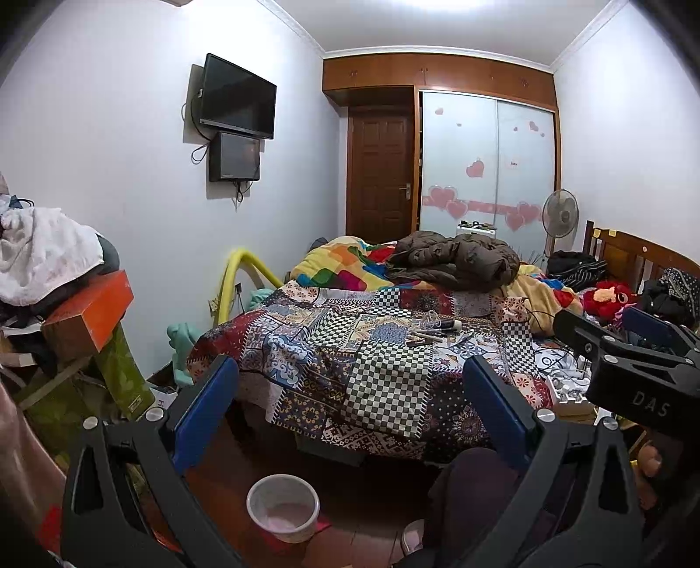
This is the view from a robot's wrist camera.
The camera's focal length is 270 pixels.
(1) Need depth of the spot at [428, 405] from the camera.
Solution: 57.5 cm
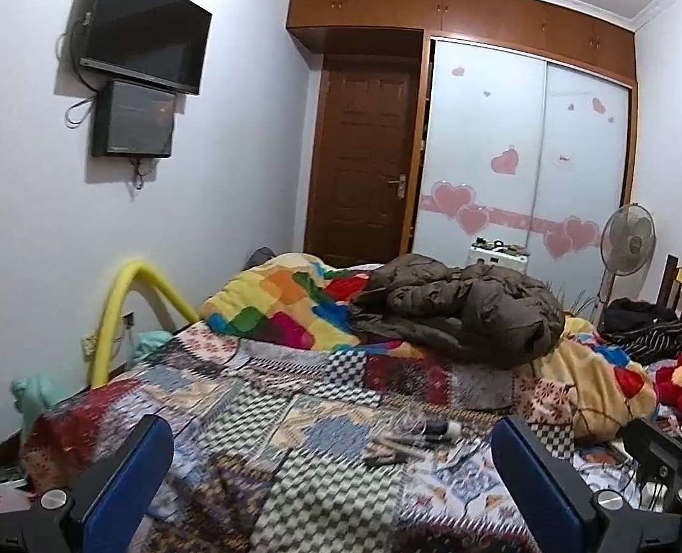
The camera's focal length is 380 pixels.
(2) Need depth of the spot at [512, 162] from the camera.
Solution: 227.0 cm
